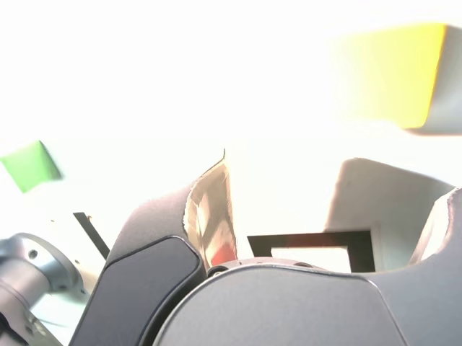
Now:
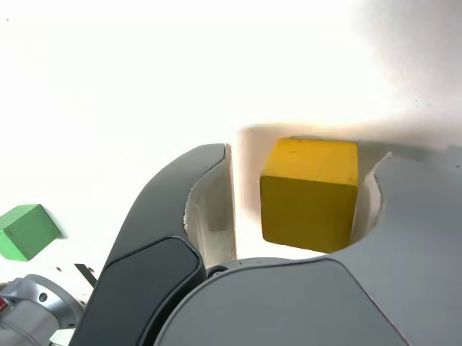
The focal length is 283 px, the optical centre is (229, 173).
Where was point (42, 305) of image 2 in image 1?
[31, 263]
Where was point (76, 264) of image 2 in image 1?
[75, 214]
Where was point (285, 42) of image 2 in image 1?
out of view
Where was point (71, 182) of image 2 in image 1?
[77, 104]
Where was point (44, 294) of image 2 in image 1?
[34, 251]
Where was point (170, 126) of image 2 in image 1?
[203, 16]
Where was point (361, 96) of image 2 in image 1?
out of view
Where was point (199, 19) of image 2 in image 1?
out of view
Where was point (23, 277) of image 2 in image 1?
[10, 237]
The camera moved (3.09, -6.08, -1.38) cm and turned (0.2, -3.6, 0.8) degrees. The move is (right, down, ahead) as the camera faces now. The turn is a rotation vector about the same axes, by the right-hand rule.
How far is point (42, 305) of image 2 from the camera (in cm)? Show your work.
Match in image 1: (31, 263)
Lens distortion: small
Corrected for the turn = (31, 263) rotated by (-0.2, 3.6, -0.8) degrees = (57, 263)
Parallax in y = 263 − 305 = -42 px
Pixels from centre = 263 − 173 = 90 px
Depth = (focal length × move down − pixels from centre × move ahead) ÷ parallax = (283 × (-6.08) − 90 × (-1.38)) ÷ (-42) = (-1720.64 − (-124.2)) ÷ (-42) = -1596.44 ÷ (-42) = 38.0 cm
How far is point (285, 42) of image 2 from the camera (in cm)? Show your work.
Match in image 1: out of view, so can't triangulate
Depth by eye ≈ 12.8 cm
